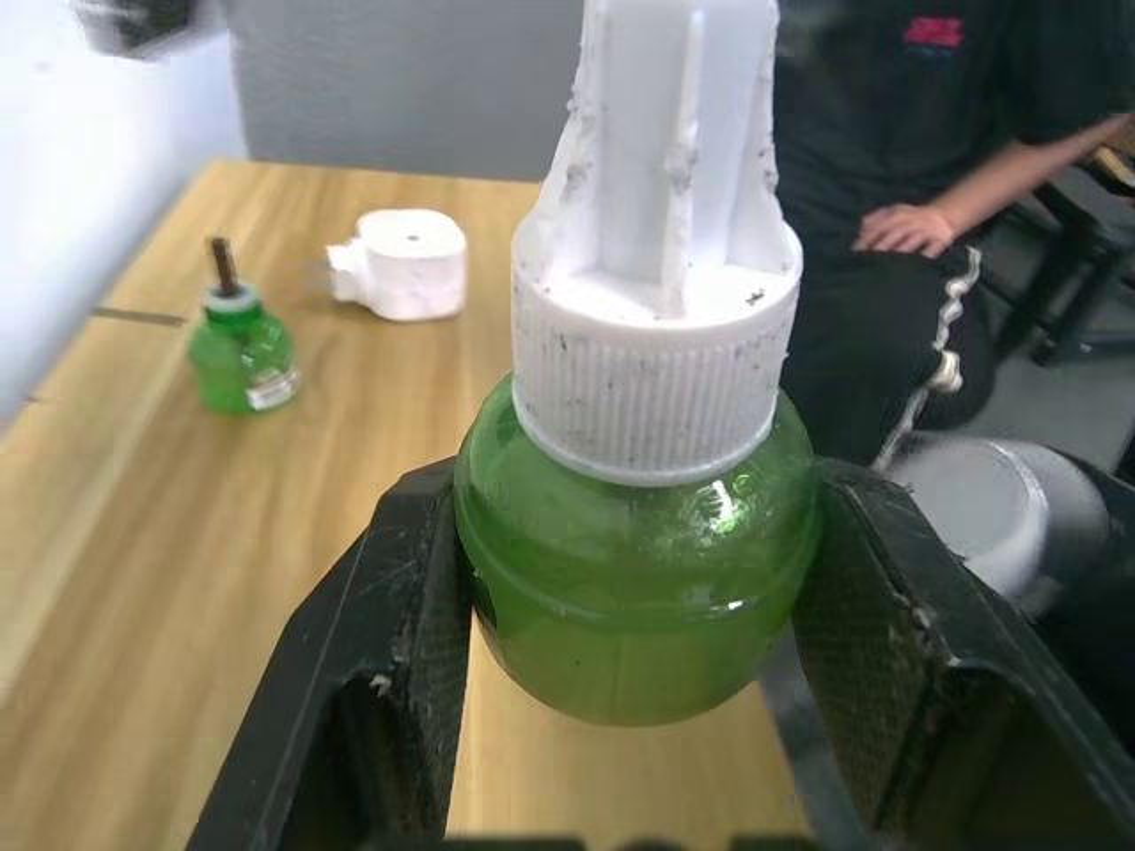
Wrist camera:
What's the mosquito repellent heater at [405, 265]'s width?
3.0 inches
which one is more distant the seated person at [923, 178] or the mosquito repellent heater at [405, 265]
the seated person
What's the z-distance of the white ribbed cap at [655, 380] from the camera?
2.3 inches
